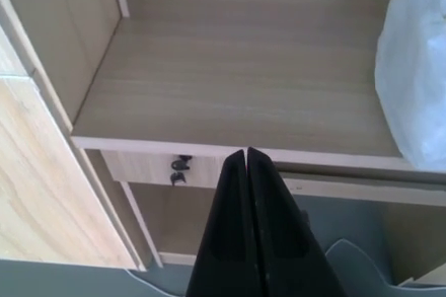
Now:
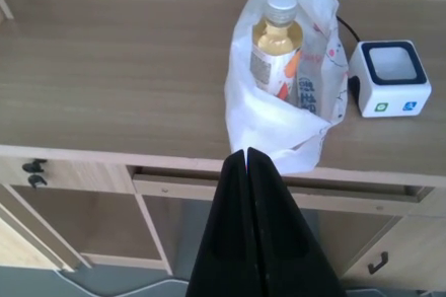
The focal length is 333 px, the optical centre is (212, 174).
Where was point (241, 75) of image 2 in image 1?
[444, 73]
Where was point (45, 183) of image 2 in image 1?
[184, 181]
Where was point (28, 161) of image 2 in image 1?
[176, 158]
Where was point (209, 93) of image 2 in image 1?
[352, 92]
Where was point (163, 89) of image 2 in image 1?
[305, 87]
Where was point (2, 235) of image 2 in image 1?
[98, 234]
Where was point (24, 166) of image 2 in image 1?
[174, 163]
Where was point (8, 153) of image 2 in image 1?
[162, 150]
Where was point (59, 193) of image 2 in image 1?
[150, 191]
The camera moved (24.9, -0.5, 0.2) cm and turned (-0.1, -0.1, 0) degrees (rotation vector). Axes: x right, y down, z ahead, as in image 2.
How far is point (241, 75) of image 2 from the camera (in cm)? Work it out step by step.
Match in image 1: (444, 73)
Lens distortion: small
Without the rotation = (444, 73) rotated by (0.1, 0.1, 0) degrees = (445, 72)
Shift in x = 445 − 241 = 204 px
Pixels from centre = 445 − 212 = 233 px
Depth = (focal length × move right − pixels from centre × move ahead) / shift = (333 × 24.9 − 233 × 0.2) / 204 = (8291.7 − 46.6) / 204 = 8245.1 / 204 = 40.4 cm
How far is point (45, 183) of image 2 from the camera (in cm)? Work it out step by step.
Match in image 1: (184, 181)
Lens distortion: small
Without the rotation = (184, 181) rotated by (0.1, 0.1, 0) degrees = (185, 180)
Shift in x = 185 − 45 = 140 px
Pixels from centre = 185 − 212 = -27 px
Depth = (focal length × move right − pixels from centre × move ahead) / shift = (333 × 24.9 − (-27) × 0.2) / 140 = (8291.7 − (-5.4)) / 140 = 8297.1 / 140 = 59.3 cm
